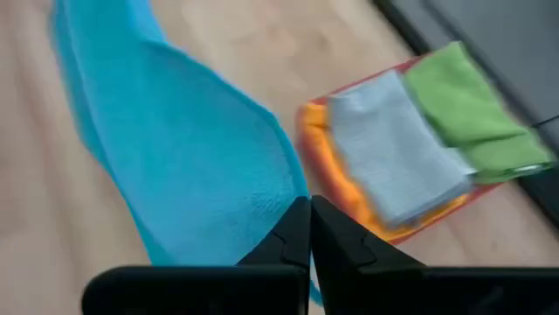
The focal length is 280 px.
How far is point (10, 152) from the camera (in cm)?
35.9
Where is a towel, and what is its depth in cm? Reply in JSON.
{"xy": [501, 149], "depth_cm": 32.2}
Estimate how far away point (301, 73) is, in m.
0.430
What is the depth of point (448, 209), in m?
0.298
